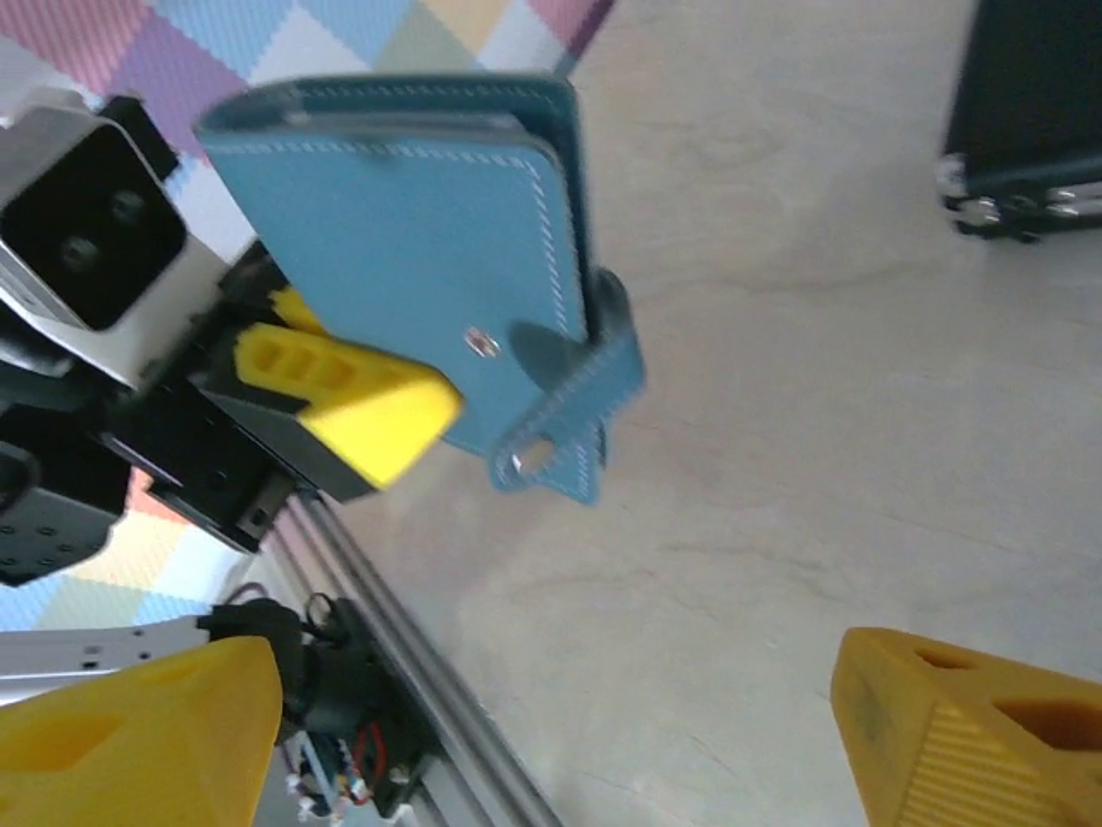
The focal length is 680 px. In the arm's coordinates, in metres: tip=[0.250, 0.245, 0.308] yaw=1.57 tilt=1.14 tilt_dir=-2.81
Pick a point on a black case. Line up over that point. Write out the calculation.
Black case: at (1020, 171)
Going straight down, the gripper lands at: (947, 788)
Error right in the image ≈ 0.119 m
Error up in the image ≈ 0.247 m
Image right, in the arm's axes = (cos(yaw), sin(yaw)) = (cos(1.57), sin(1.57)) = (0.001, 1.000)
Image up, in the arm's axes = (-sin(yaw), cos(yaw)) = (-1.000, 0.001)
Move = error right · image right + error up · image up = 0.119 · (0.001, 1.000) + 0.247 · (-1.000, 0.001) = (-0.247, 0.119) m
Goal = tip + move = (0.250, 0.245) + (-0.247, 0.119) = (0.003, 0.364) m
Distance to move = √((-0.247)² + 0.119²) = 0.274 m
Already lined up (within 0.02 m)? 0.274 ≥ 0.02, so no
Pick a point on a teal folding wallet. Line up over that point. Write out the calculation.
Teal folding wallet: at (415, 205)
Going straight down, the gripper lands at: (947, 788)
Error right in the image ≈ -0.011 m
Error up in the image ≈ 0.079 m
Image right, in the arm's axes = (cos(yaw), sin(yaw)) = (cos(1.57), sin(1.57)) = (0.001, 1.000)
Image up, in the arm's axes = (-sin(yaw), cos(yaw)) = (-1.000, 0.001)
Move = error right · image right + error up · image up = -0.011 · (0.001, 1.000) + 0.079 · (-1.000, 0.001) = (-0.079, -0.011) m
Goal = tip + move = (0.250, 0.245) + (-0.079, -0.011) = (0.171, 0.234) m
Distance to move = √((-0.079)² + (-0.011)²) = 0.080 m
Already lined up (within 0.02 m)? 0.080 ≥ 0.02, so no
